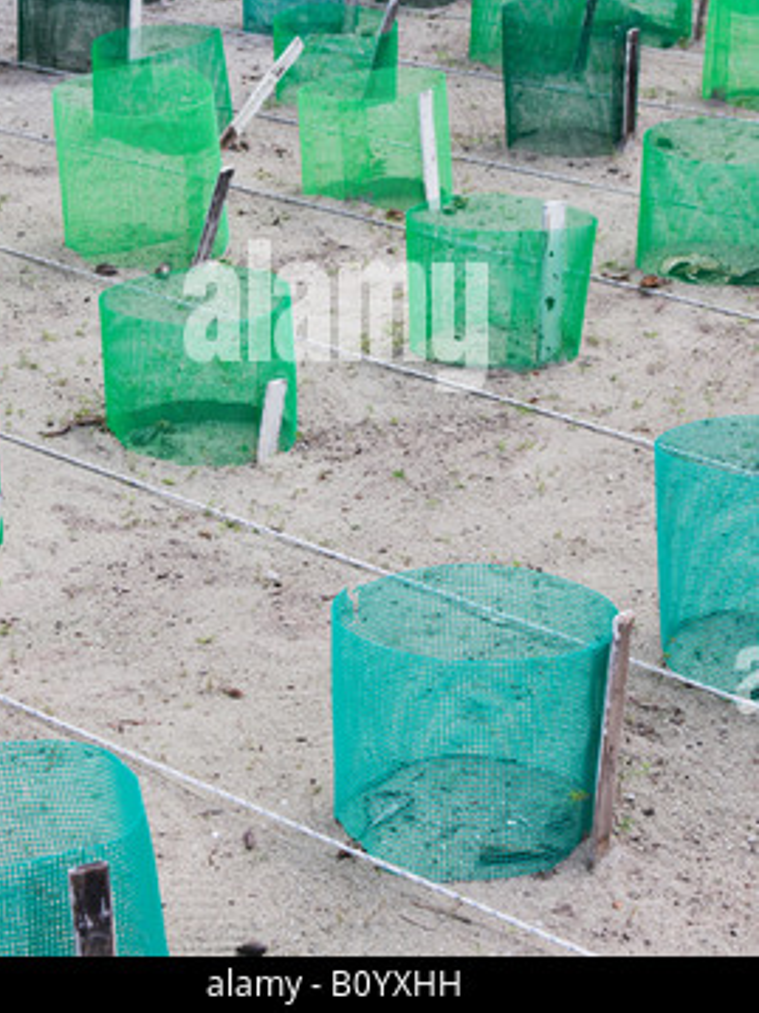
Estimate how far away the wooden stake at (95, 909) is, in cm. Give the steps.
Opposite edges: (87, 863), (96, 957)
Physical size ≈ 27.0 cm
Size in pixels = √((96 − 87)² + (957 − 863)²) = 94 px
Focal length ≈ 2130 px
Depth = focal length × physical size ÷ size in pixels = 2130 × 27.0 ÷ 94 = 611.8 cm
